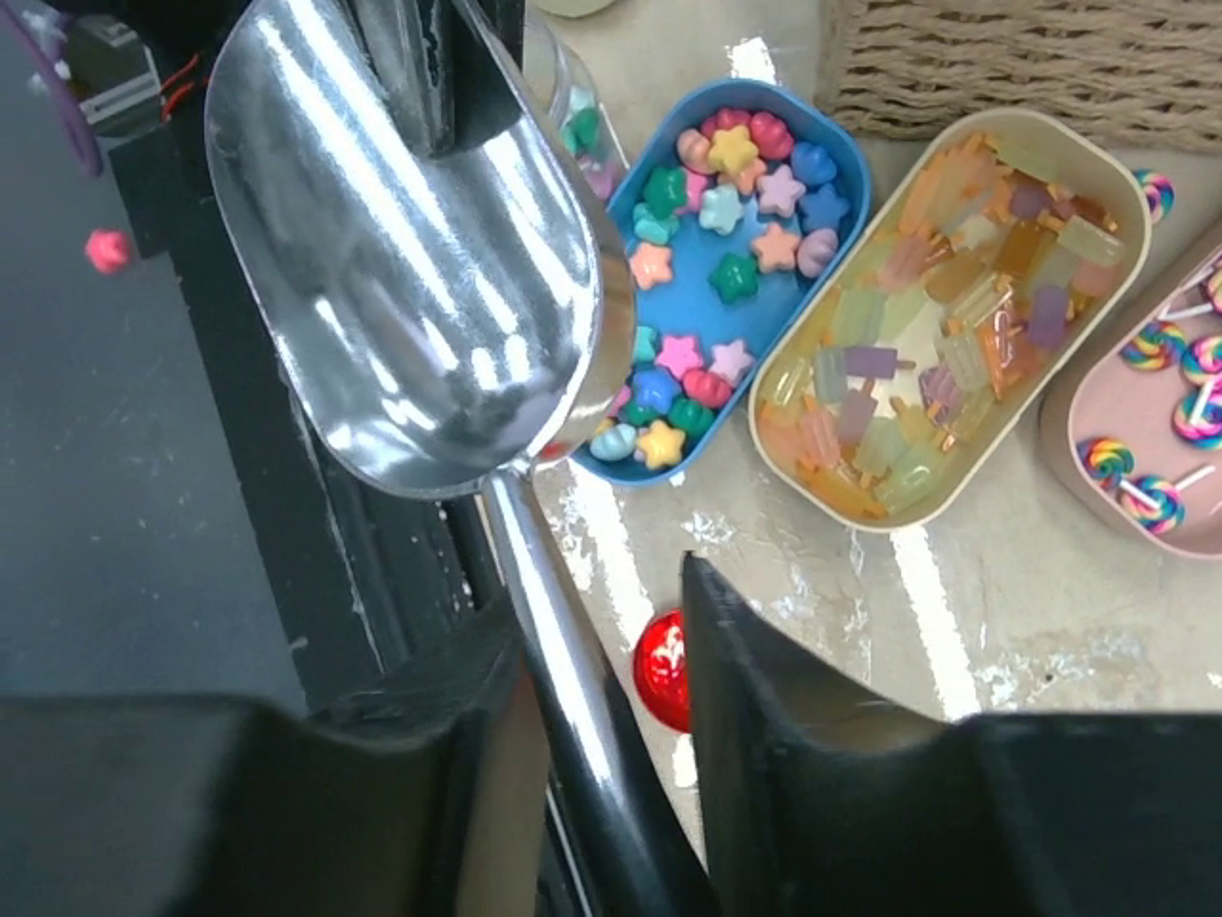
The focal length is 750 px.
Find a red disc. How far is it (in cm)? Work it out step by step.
Position in the image: (659, 660)
Endpoints: (655, 619), (664, 722)
Size in pixels = √((664 - 655)² + (722 - 619)²) = 103 px
True size ≈ 5.2 cm
Depth = focal length · true size / size in pixels = 750 · 5.2 / 103 = 37.9 cm
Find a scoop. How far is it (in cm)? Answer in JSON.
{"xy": [443, 295], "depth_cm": 12.9}
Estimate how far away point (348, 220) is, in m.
0.132
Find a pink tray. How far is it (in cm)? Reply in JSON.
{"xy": [1100, 396], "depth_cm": 35.1}
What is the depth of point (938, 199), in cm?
34.3
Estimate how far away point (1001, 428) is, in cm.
32.4
